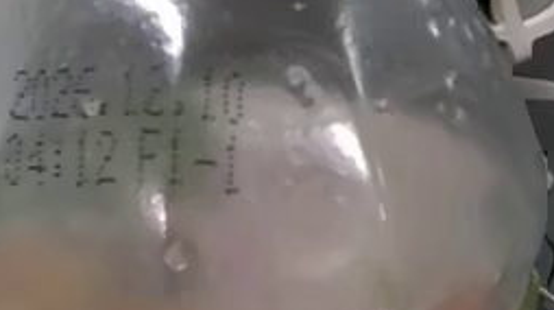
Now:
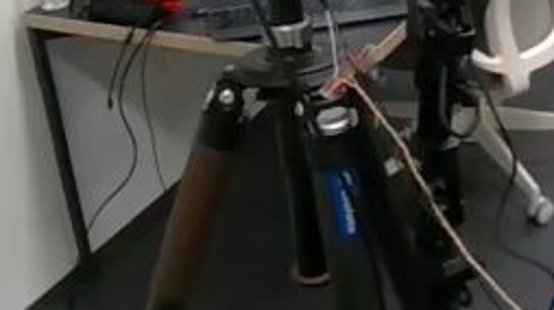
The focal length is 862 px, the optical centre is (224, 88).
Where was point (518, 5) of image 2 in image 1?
out of view
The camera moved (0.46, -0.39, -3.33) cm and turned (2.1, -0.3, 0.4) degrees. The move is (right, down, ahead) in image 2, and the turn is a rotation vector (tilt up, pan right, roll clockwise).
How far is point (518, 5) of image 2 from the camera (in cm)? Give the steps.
Match in image 1: out of view, so can't triangulate
Depth ≈ 205.8 cm
